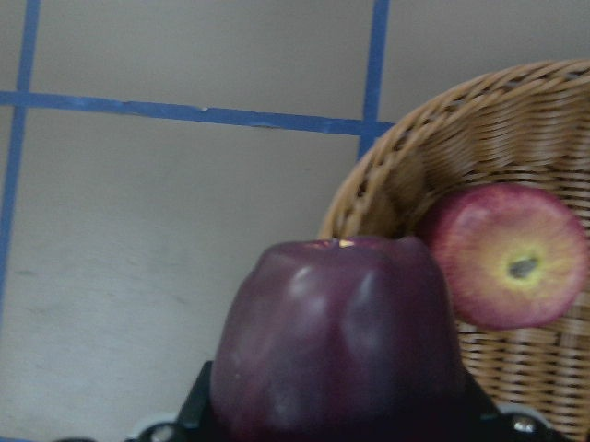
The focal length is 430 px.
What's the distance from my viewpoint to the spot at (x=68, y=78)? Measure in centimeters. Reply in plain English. From the viewpoint of this photo, the spot at (x=68, y=78) is 28.3 cm away.
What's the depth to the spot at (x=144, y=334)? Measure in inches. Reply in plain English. From the lens, the spot at (x=144, y=334) is about 11.0 in away.
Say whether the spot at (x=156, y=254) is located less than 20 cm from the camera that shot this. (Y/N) N
